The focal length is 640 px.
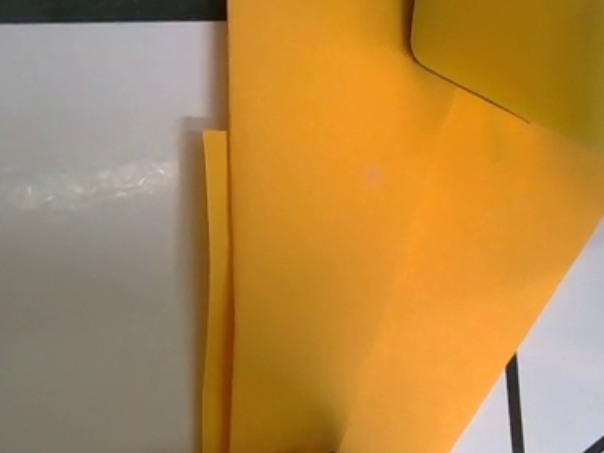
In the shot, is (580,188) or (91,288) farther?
(580,188)

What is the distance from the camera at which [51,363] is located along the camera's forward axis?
72mm

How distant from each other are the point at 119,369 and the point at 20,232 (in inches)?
0.77

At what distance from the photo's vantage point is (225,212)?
0.08 m

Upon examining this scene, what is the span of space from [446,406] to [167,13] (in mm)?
78

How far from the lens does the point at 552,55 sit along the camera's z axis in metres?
0.08

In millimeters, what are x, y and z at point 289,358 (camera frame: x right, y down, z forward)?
(-2, 19, 91)

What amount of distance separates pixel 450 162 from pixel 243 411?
5.3 cm

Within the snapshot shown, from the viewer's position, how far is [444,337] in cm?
10.9

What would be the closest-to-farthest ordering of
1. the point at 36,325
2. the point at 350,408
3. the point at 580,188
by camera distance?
the point at 36,325, the point at 350,408, the point at 580,188

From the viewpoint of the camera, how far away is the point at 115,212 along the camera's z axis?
76 millimetres

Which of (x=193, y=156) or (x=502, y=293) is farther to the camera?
(x=502, y=293)

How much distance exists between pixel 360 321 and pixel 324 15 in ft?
0.15

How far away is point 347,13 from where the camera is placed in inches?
3.68

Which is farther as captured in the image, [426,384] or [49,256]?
[426,384]

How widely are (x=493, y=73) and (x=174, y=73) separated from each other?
0.138 feet

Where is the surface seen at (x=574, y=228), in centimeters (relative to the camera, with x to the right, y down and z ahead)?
(5.7, 0.0, 13.1)

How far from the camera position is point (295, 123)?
0.09 meters

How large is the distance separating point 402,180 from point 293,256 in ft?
0.08

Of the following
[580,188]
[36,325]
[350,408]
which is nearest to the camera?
[36,325]

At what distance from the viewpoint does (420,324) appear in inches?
4.15

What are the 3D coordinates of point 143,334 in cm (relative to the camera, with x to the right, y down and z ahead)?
(-1.9, 1.3, 7.8)

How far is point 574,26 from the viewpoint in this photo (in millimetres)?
76
